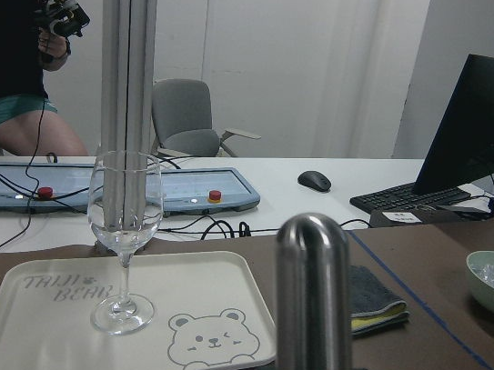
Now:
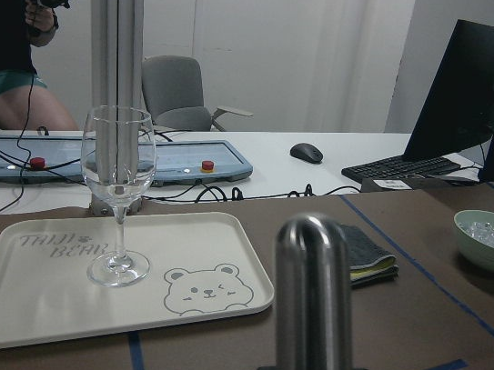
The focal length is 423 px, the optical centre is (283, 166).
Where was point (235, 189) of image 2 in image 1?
[242, 223]
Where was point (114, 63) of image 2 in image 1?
[123, 105]
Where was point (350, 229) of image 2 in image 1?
[359, 270]
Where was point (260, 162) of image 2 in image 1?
[268, 190]
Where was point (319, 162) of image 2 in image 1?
[327, 190]
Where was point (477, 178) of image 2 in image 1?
[488, 208]
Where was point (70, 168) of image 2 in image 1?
[77, 198]
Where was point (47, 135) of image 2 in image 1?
[56, 162]
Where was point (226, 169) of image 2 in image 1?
[233, 199]
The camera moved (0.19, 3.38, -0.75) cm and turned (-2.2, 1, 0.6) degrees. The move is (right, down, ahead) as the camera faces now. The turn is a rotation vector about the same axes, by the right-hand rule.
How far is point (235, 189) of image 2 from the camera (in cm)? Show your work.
In image 1: (242, 223)
Lens distortion: small
With the camera's turn undone = (242, 223) rotated by (2.2, -1, -0.6) degrees = (235, 207)
Shift in y = 207 - 189 = 18 px
Pixels from centre = 207 - 166 = 41 px
Depth = (focal length * move down - pixels from centre * move ahead) / shift = (423 * 3.38 - 41 * (-0.75)) / 18 = (1429.74 - (-30.75)) / 18 = 1460.49 / 18 = 81.1 cm
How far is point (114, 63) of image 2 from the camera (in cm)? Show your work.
In image 1: (123, 105)
Lens distortion: small
With the camera's turn undone = (123, 105) rotated by (2.2, -1, -0.6) degrees = (113, 90)
Shift in y = 90 - 63 = 27 px
Pixels from centre = 90 - 166 = -76 px
Depth = (focal length * move down - pixels from centre * move ahead) / shift = (423 * 3.38 - (-76) * (-0.75)) / 27 = (1429.74 - 57) / 27 = 1372.74 / 27 = 50.8 cm
